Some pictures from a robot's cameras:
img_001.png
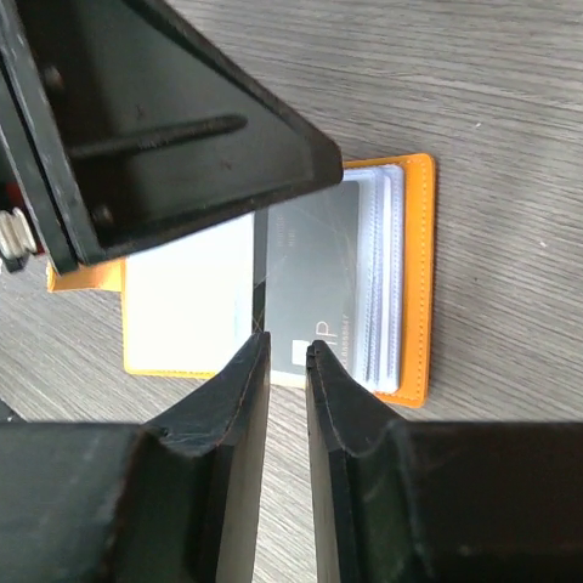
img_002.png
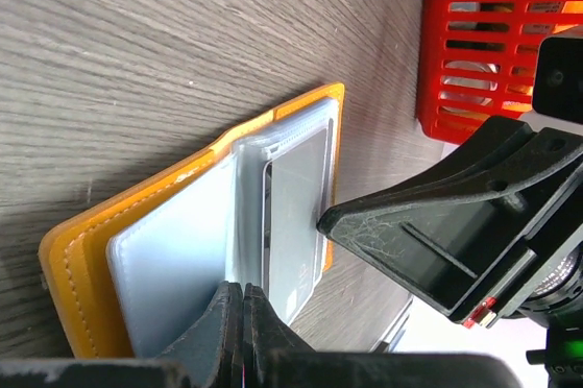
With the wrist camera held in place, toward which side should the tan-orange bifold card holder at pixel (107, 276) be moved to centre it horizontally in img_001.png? Right
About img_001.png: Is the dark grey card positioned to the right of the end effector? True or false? True
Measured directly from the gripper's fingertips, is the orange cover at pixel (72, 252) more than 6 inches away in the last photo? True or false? False
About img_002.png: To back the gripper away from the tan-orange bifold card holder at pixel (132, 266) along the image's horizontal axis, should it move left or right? Right
